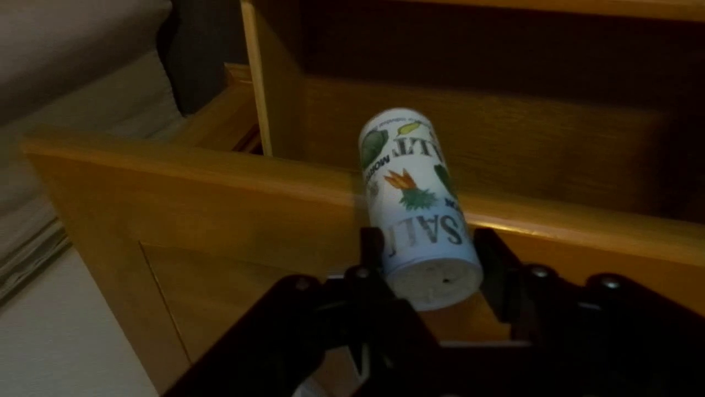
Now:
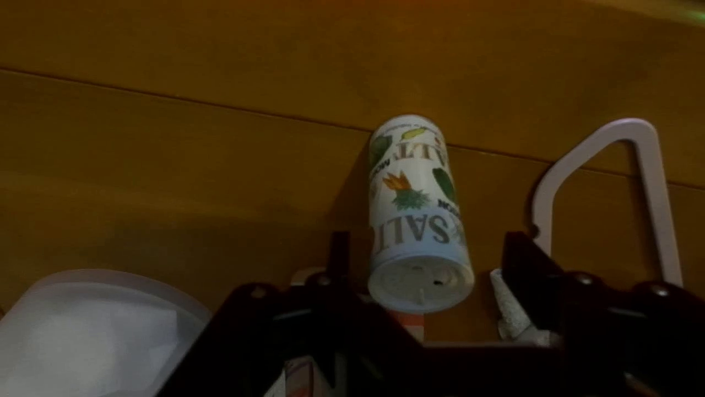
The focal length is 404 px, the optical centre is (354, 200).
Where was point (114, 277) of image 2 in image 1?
hidden
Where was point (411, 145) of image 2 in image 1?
moved
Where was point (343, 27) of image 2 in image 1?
hidden
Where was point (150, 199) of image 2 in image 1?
hidden
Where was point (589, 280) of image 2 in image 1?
on the gripper
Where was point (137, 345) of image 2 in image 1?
out of view
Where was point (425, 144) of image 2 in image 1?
moved
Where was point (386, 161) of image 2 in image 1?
moved
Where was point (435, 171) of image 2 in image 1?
moved
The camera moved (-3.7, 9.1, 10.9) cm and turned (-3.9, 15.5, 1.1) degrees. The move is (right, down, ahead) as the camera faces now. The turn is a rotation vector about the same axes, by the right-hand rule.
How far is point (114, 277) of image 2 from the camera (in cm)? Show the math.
Match in image 1: hidden, so can't triangulate
Estimated depth ≈ 29.5 cm
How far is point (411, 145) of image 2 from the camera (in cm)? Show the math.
Match in image 1: it moved, so can't triangulate
Estimated depth ≈ 19.1 cm
